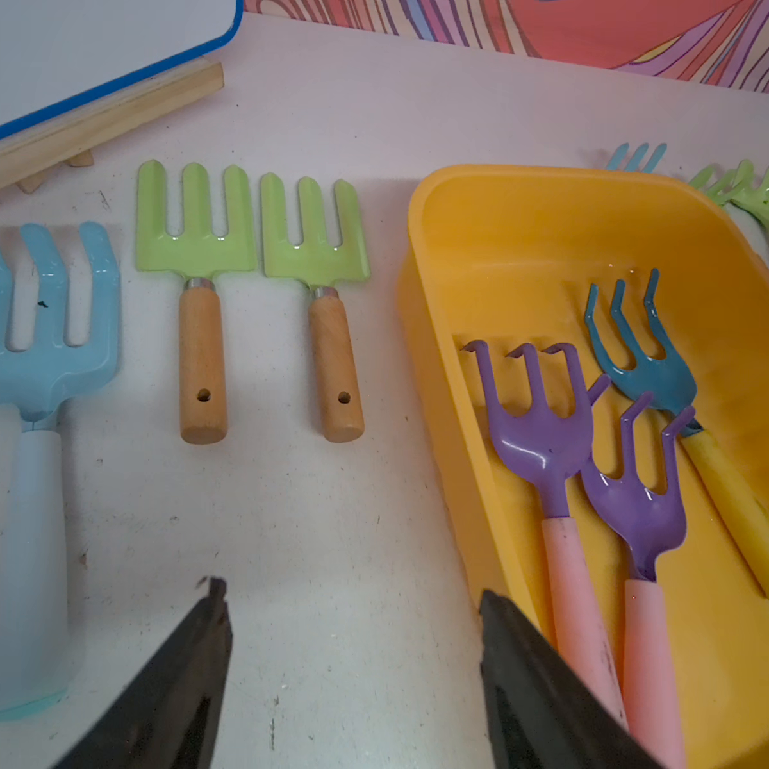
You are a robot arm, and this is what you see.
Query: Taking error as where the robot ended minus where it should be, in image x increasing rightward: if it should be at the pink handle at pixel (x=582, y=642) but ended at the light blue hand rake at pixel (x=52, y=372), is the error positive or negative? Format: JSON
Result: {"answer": "negative"}
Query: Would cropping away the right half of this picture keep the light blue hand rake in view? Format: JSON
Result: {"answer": "yes"}
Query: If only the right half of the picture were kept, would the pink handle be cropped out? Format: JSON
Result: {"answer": "no"}
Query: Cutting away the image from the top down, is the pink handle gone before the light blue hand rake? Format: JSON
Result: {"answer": "no"}
